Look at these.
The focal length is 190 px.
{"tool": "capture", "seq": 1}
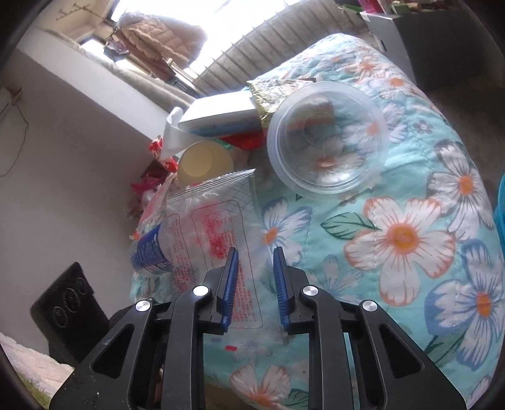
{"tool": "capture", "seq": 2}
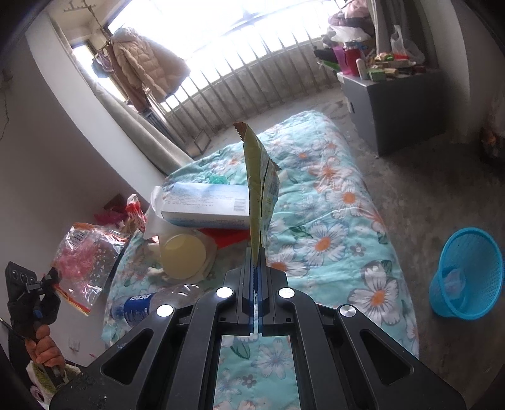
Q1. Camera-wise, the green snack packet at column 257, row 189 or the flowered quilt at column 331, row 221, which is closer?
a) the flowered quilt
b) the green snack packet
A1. b) the green snack packet

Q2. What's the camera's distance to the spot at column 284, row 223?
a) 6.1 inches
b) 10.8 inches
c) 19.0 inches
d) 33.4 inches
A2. b) 10.8 inches

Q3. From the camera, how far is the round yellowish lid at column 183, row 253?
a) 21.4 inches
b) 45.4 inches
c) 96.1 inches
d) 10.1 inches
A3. d) 10.1 inches

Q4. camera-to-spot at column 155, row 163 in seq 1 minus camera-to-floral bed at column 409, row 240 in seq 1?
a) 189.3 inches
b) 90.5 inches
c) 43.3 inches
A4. c) 43.3 inches

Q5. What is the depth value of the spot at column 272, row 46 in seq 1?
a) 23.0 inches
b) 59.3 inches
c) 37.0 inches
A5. b) 59.3 inches

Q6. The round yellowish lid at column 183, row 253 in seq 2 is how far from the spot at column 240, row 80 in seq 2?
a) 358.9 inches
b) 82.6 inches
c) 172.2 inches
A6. b) 82.6 inches

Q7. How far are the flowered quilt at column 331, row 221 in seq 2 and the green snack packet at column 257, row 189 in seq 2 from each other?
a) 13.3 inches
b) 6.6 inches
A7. b) 6.6 inches

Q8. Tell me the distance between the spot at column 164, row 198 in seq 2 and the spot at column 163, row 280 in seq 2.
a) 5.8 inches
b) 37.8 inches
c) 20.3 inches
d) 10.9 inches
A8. a) 5.8 inches

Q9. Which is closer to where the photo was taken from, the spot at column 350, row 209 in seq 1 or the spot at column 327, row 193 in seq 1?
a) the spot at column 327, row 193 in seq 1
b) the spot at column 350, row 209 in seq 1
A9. b) the spot at column 350, row 209 in seq 1

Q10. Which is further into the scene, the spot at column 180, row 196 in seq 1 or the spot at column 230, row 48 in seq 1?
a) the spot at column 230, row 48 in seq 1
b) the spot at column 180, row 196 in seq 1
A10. a) the spot at column 230, row 48 in seq 1

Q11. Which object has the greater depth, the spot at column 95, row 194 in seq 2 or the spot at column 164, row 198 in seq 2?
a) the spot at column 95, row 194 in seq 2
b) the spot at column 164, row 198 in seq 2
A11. a) the spot at column 95, row 194 in seq 2

